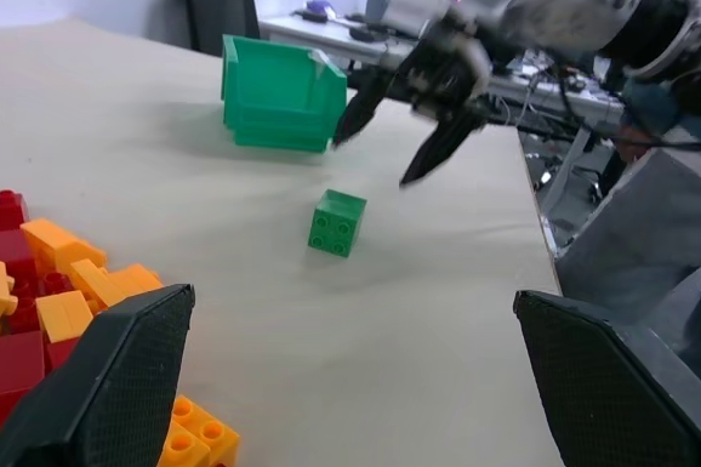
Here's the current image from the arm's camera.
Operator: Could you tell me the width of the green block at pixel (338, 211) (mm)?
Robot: Approx. 30mm
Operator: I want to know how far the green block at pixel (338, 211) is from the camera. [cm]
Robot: Approx. 31.0cm
